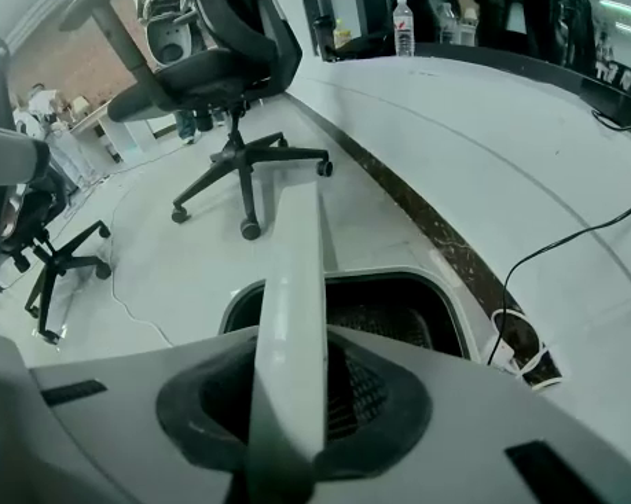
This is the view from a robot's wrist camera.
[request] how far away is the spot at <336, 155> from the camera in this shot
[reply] 89.2 cm
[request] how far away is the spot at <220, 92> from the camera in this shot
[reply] 39.2 cm
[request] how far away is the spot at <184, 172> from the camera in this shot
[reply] 110.9 cm
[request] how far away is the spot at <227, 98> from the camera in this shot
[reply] 44.1 cm
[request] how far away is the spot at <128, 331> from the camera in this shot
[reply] 46.9 cm
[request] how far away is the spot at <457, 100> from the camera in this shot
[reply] 27.3 cm
